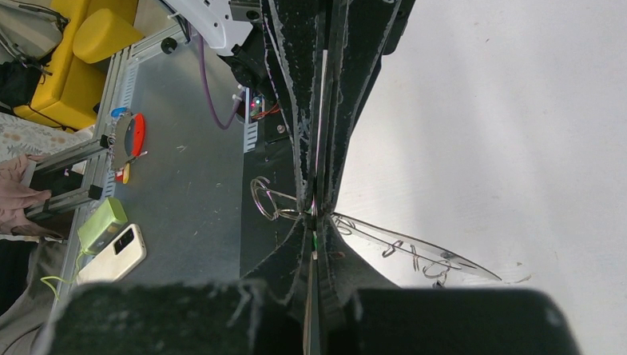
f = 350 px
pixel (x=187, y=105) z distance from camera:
73 centimeters
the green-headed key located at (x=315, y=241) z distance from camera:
11 centimeters
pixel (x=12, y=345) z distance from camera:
75 centimeters
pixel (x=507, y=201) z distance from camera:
39 centimeters
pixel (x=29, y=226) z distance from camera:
84 centimeters
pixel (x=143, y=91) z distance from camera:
82 centimeters
